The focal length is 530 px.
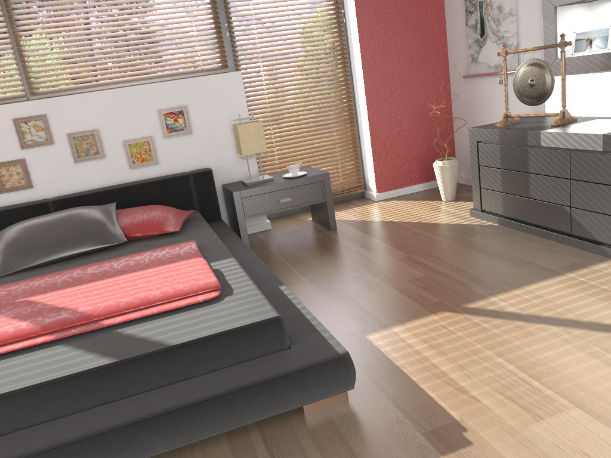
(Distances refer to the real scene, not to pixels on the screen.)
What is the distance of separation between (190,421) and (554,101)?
3085 millimetres

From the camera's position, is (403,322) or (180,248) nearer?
(403,322)

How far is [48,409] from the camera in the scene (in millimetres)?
1597

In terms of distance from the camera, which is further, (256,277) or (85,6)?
(85,6)

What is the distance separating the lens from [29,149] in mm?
3485

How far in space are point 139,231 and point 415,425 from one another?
205cm

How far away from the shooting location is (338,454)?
155 centimetres

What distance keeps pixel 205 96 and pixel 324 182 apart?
1.05 metres

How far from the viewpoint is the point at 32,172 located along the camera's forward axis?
352cm

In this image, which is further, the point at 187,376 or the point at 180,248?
the point at 180,248

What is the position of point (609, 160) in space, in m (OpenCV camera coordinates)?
(1.45, -0.32, 2.52)

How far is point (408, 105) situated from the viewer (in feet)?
14.5

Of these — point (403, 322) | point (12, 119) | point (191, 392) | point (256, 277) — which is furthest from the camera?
point (12, 119)

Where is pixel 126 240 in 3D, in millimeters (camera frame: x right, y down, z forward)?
(-1013, 66, 2999)

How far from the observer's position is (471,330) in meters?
2.13

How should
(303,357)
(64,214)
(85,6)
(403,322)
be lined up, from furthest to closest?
(85,6) → (64,214) → (403,322) → (303,357)

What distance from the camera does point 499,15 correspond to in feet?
12.3

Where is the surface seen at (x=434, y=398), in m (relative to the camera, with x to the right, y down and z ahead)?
(0.42, 0.56, 1.73)

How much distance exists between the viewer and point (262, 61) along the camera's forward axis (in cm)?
413

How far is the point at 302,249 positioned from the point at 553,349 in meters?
1.86

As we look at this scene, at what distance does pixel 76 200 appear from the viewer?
136 inches

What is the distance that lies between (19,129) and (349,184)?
8.33 ft

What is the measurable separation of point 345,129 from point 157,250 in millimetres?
2307
